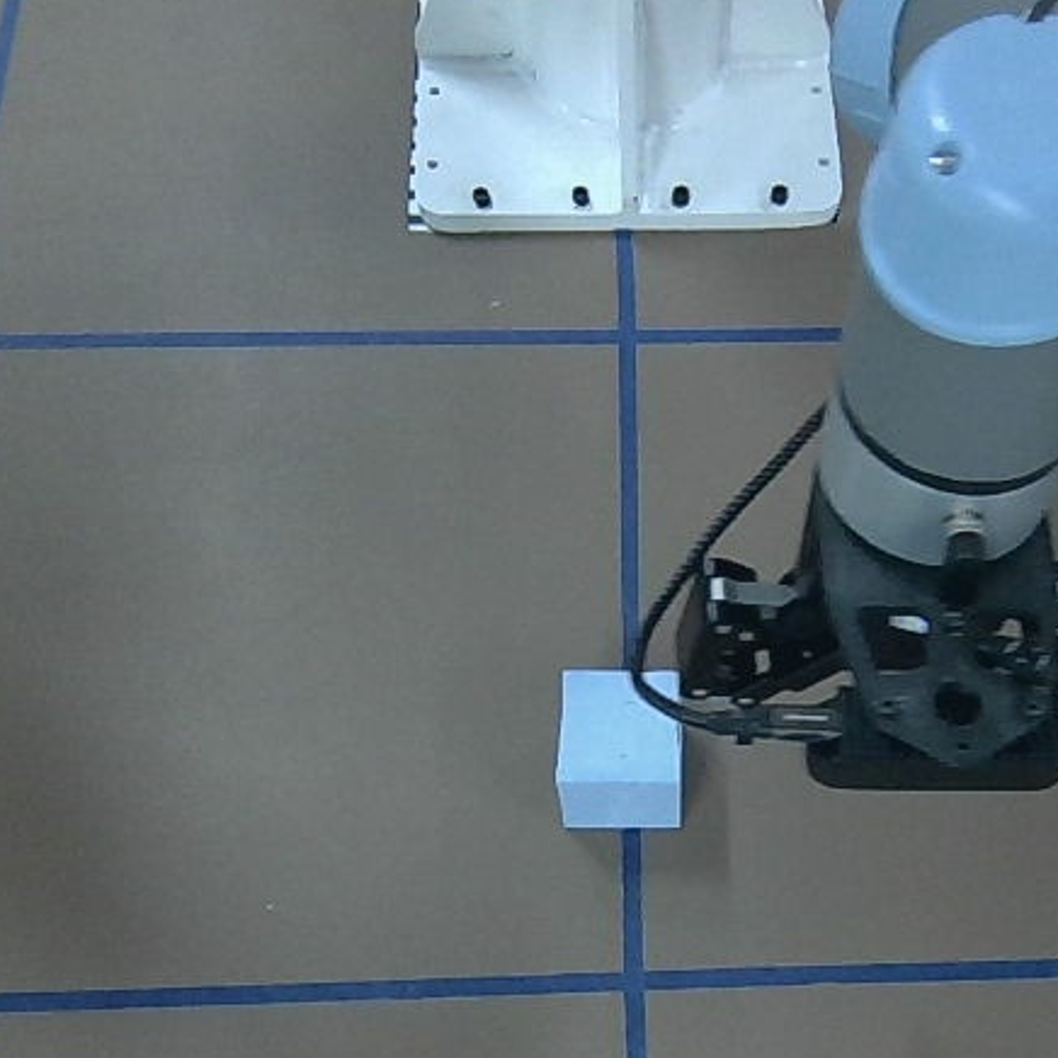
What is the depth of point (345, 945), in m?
0.838
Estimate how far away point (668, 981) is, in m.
0.835
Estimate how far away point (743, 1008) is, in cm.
83.4
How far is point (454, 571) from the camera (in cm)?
92.6
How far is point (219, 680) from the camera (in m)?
0.891
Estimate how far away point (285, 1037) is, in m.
0.813
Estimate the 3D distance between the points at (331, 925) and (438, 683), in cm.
14.2
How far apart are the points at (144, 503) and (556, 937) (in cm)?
34.6
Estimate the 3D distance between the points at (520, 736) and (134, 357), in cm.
33.6
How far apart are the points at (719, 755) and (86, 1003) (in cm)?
33.8
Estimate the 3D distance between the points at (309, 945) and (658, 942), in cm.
17.4
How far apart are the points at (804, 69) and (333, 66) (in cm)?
30.1
